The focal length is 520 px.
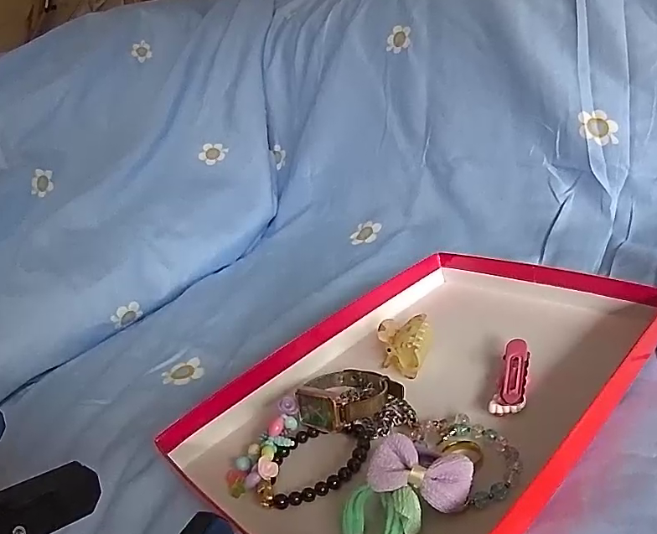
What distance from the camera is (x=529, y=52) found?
55.6cm

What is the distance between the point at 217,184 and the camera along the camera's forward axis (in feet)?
2.796

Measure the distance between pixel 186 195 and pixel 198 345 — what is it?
357 millimetres

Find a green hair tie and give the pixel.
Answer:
(380,517)

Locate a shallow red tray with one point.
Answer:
(612, 396)

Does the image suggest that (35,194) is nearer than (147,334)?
No

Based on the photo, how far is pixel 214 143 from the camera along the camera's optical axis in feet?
2.904

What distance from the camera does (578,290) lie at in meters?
0.349

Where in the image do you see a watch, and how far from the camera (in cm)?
(344,403), 28.2 cm

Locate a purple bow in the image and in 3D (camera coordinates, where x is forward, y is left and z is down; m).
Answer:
(423,476), at (0.209, -0.040, 0.091)

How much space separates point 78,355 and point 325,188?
443 millimetres

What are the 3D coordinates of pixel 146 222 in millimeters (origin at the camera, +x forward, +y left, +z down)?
(768, 284, -77)

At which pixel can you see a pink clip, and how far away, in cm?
(514, 374), 28.4 cm

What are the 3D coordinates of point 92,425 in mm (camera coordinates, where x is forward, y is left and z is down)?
(455, 239, 140)

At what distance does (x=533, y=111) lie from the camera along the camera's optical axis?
1.826 ft

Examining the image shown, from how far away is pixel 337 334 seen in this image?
1.265ft

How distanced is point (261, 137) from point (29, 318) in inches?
19.29

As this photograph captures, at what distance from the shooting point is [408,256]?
591 mm

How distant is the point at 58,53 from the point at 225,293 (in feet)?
1.934

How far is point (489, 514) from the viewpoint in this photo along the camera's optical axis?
20.2 cm

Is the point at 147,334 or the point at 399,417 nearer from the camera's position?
the point at 399,417

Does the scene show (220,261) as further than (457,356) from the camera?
Yes
